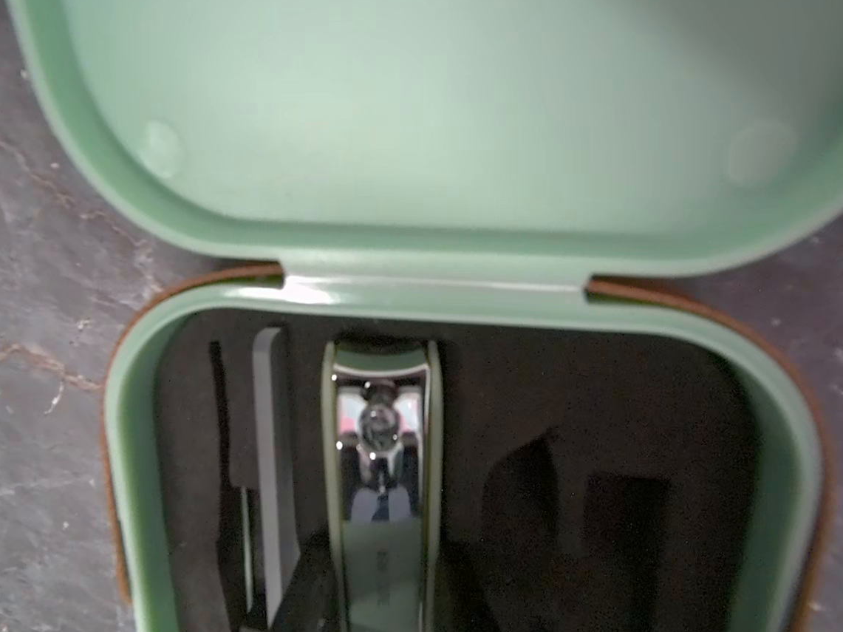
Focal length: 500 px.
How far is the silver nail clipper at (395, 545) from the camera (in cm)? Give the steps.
True size ≈ 1.7 cm
Edges: (332, 545), (437, 545)
Size in pixels = 437 - 332 = 105 px
Depth = focal length · true size / size in pixels = 500 · 1.7 / 105 = 8.1 cm
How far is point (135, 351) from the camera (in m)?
0.082
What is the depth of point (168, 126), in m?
0.071
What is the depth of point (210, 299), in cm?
7.1
